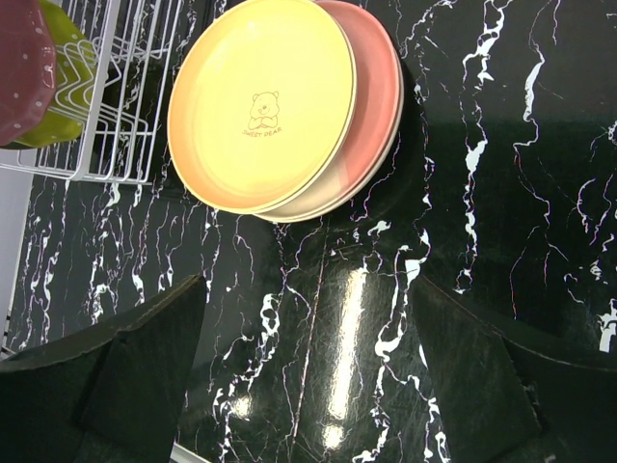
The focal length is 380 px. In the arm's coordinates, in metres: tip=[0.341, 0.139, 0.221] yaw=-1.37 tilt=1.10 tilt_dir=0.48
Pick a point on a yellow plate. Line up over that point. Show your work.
Yellow plate: at (262, 103)
Where the gripper would land: (423, 289)
Error right in the picture ≈ -0.125 m
Error up in the picture ≈ 0.173 m
Picture right, in the arm's axes = (cos(yaw), sin(yaw)) = (cos(-1.37), sin(-1.37)) = (0.199, -0.980)
Picture up, in the arm's axes = (-sin(yaw), cos(yaw)) = (0.980, 0.199)
Move = error right × picture right + error up × picture up = -0.125 × (0.199, -0.980) + 0.173 × (0.980, 0.199) = (0.145, 0.157) m
New position = tip + move = (0.341, 0.139) + (0.145, 0.157) = (0.486, 0.296) m
Length of the move = √(0.145² + 0.157²) = 0.214 m
Lined up already (within 0.02 m)? 0.214 ≥ 0.02, so no
